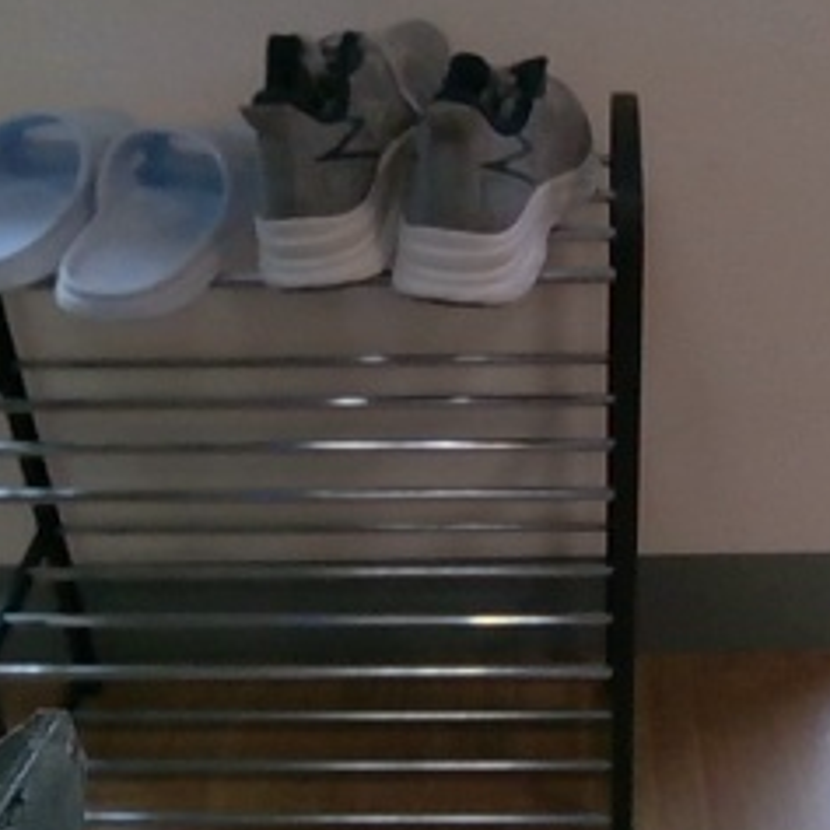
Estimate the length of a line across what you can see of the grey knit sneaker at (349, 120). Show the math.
Actual span: about 14.8 cm
Endpoints: (340, 33), (366, 276)
Apparent span = sqrt((366 - 340)^2 + (276 - 33)^2) = 244 px
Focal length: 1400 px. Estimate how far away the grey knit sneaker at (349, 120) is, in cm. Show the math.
Depth = focal length * actual span / apparent span = 1400 * 14.8 / 244 = 84.9 cm
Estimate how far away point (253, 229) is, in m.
0.867
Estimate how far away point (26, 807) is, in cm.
8.8
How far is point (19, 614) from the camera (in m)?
1.112
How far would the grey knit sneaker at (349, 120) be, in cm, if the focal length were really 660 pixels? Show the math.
Depth = focal length * actual span / apparent span = 660 * 14.8 / 244 = 40.0 cm
